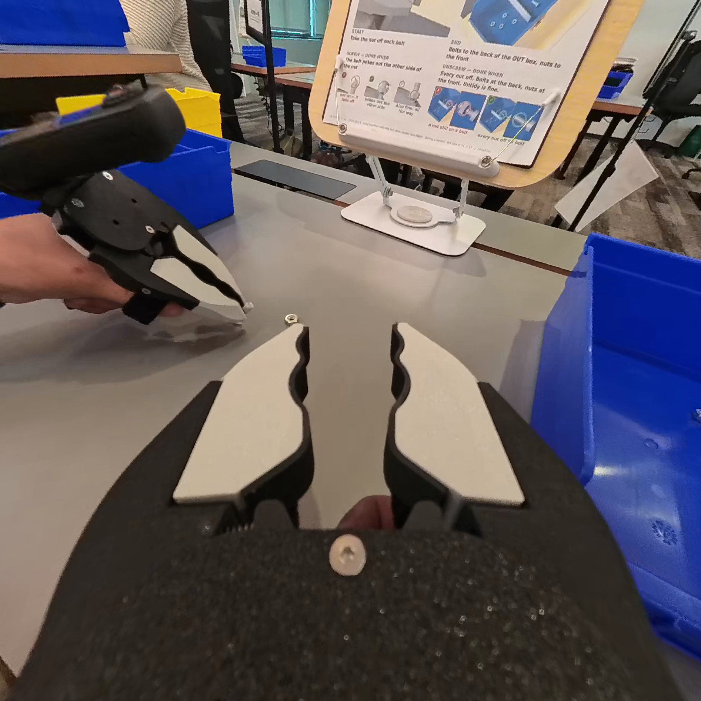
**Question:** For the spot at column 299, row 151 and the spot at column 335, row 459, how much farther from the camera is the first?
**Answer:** 252 centimetres

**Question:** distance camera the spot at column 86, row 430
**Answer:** 23 centimetres

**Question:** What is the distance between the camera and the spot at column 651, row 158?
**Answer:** 414 centimetres

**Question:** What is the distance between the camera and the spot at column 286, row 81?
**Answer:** 215 centimetres

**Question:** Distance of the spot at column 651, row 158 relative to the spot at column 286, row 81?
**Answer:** 514 centimetres

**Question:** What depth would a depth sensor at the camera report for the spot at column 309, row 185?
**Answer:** 61 centimetres

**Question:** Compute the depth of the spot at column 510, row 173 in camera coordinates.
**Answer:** 35 centimetres

